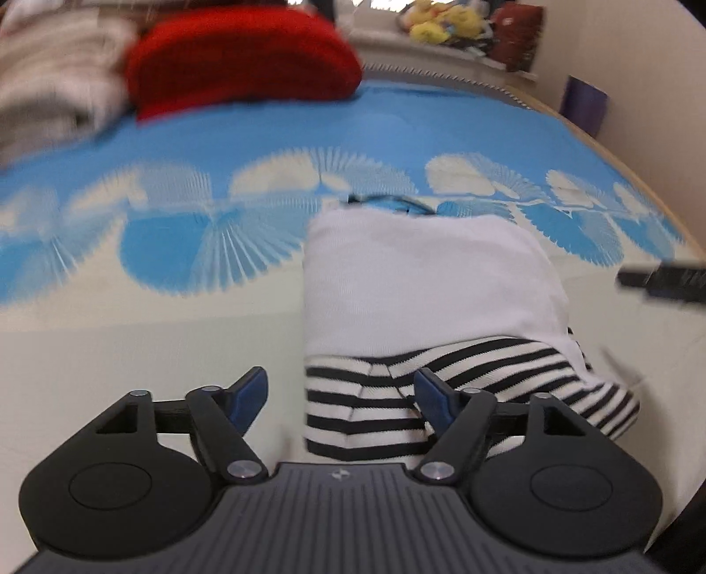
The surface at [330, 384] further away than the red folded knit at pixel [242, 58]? No.
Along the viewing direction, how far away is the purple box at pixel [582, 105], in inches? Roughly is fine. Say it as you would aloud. Thirty-eight inches.
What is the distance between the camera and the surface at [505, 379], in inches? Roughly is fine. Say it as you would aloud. Eight inches.
